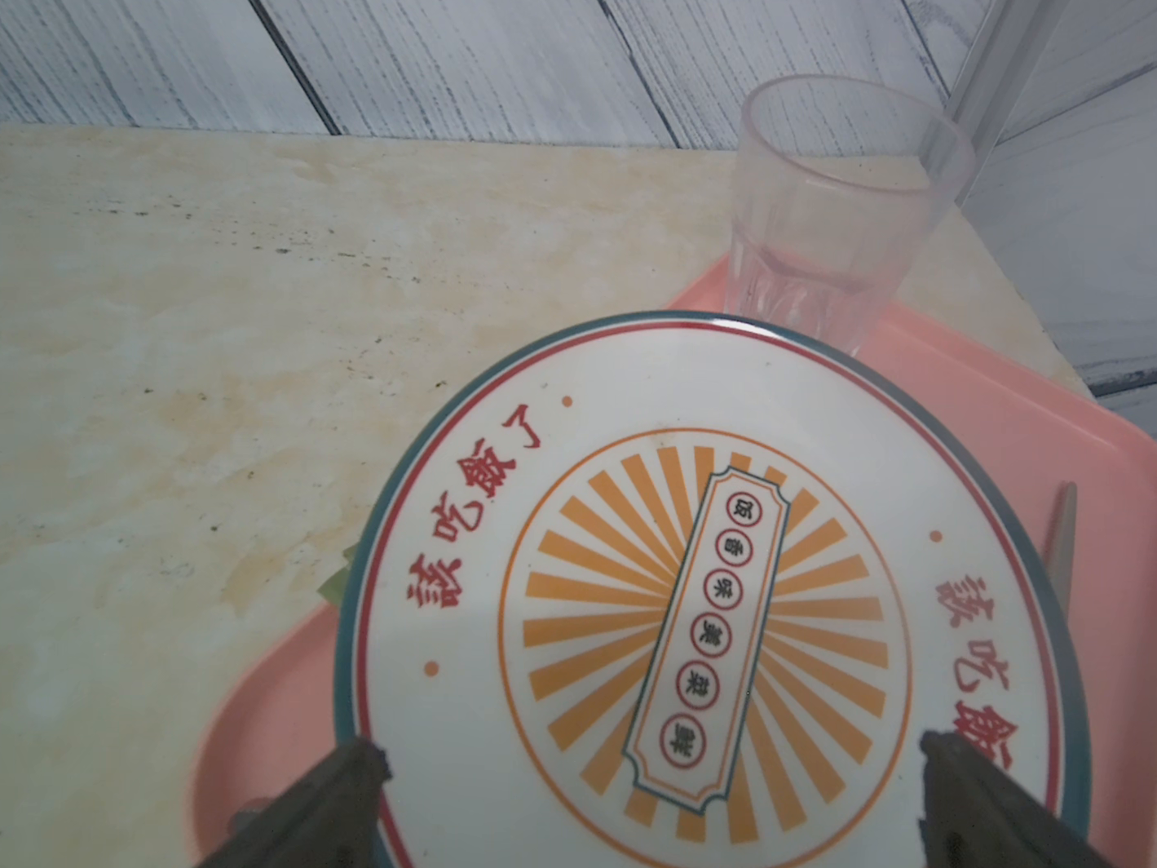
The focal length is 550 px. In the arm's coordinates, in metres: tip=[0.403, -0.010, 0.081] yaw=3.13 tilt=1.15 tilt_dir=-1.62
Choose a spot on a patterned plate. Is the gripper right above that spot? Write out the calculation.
Patterned plate: at (696, 576)
Spot straight below the gripper: (640, 796)
Gap right in the picture ~ 0.016 m
Gap up in the picture ~ 0.055 m
Picture right, in the arm's axes = (cos(yaw), sin(yaw)) = (cos(3.13), sin(3.13)) = (-1.000, 0.012)
Picture up, in the arm's axes = (-sin(yaw), cos(yaw)) = (-0.012, -1.000)
Move = gap right * picture right + gap up * picture up = 0.016 * (-1.000, 0.012) + 0.055 * (-0.012, -1.000) = (-0.017, -0.055) m
Goal = tip + move = (0.403, -0.010) + (-0.017, -0.055) = (0.386, -0.065) m
Length of the move = sqrt((-0.017)**2 + (-0.055)**2) = 0.058 m
Lined up (within 0.02 m)? 0.058 >= 0.02, so no
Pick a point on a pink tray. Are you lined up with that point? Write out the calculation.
Pink tray: at (1039, 436)
Spot straight below the gripper: (640, 796)
Gap right in the picture ~ 0.173 m
Gap up in the picture ~ 0.131 m
Picture right, in the arm's axes = (cos(yaw), sin(yaw)) = (cos(3.13), sin(3.13)) = (-1.000, 0.012)
Picture up, in the arm's axes = (-sin(yaw), cos(yaw)) = (-0.012, -1.000)
Move = gap right * picture right + gap up * picture up = 0.173 * (-1.000, 0.012) + 0.131 * (-0.012, -1.000) = (-0.175, -0.129) m
Goal = tip + move = (0.403, -0.010) + (-0.175, -0.129) = (0.228, -0.139) m
Length of the move = sqrt((-0.175)**2 + (-0.129)**2) = 0.217 m
Lined up (within 0.02 m)? 0.217 >= 0.02, so no
